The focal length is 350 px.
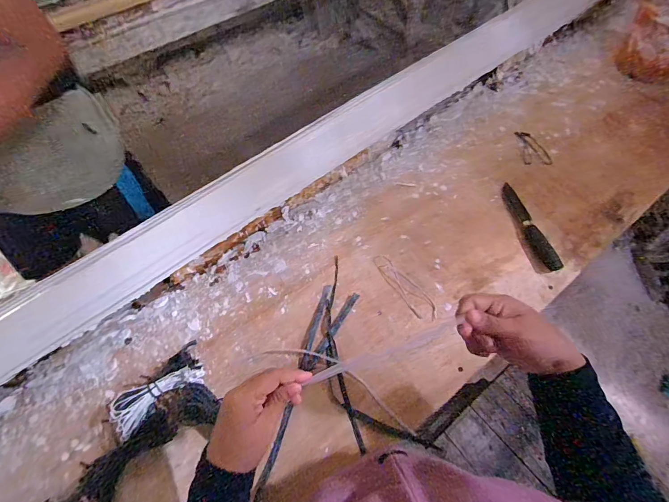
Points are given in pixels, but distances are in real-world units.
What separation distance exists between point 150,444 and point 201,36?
2.15m

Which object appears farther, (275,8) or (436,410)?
(275,8)

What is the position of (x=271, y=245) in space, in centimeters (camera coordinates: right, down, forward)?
(-12.3, -1.0, 68.7)

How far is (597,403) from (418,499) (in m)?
0.22

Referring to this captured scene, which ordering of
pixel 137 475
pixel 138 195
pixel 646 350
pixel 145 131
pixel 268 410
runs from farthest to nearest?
pixel 145 131
pixel 646 350
pixel 138 195
pixel 137 475
pixel 268 410

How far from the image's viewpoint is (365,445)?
0.52 m

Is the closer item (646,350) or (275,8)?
(646,350)

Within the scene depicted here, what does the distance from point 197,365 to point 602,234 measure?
781mm

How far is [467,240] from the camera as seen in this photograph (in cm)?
67.6

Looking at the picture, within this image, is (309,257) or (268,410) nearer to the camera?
(268,410)

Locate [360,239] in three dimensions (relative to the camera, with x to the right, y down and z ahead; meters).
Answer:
(0.050, -0.022, 0.689)

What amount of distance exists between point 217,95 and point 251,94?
0.21 meters

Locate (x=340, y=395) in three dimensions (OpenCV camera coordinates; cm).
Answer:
(0.9, 22.6, 55.2)

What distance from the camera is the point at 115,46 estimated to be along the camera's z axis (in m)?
1.07

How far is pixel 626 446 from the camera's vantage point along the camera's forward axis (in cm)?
35.1

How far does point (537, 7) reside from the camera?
0.85 m

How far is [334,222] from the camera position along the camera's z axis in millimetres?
709

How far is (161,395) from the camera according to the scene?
53.3 cm

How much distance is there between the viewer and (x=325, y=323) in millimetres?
607

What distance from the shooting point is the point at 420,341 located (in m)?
0.59

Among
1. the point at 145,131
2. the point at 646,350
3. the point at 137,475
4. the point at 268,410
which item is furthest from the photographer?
the point at 145,131

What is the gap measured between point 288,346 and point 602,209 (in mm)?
667

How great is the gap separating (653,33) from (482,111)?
390 mm
